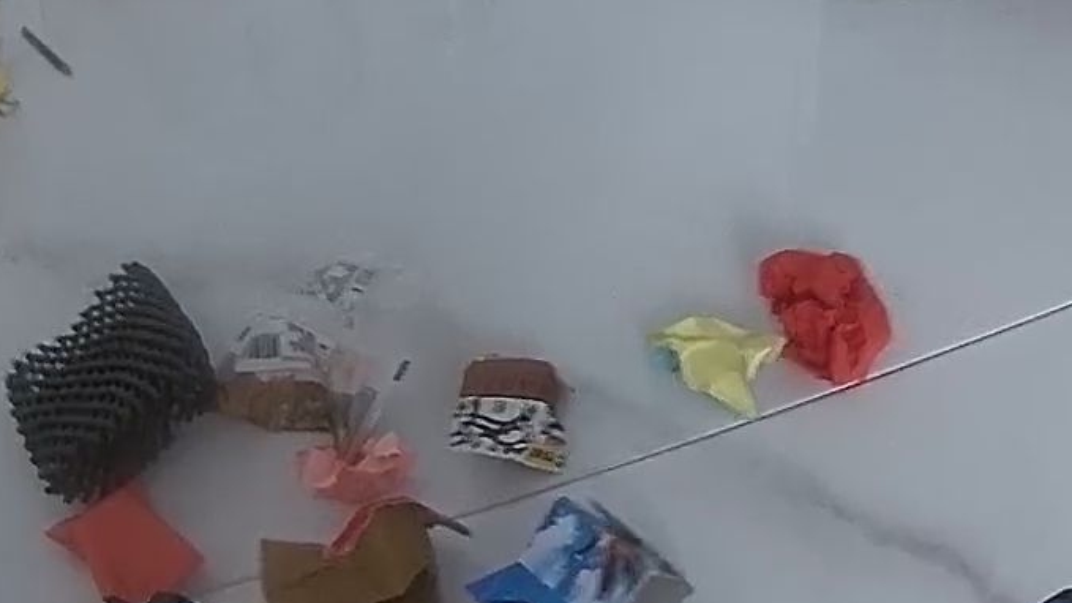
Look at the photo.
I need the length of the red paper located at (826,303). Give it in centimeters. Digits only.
6.7
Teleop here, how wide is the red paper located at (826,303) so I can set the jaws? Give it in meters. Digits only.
0.048
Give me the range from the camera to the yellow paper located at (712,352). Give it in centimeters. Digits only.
44.5
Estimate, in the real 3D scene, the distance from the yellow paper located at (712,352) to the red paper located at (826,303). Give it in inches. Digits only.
2.2
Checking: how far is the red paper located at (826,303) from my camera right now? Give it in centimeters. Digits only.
44.2
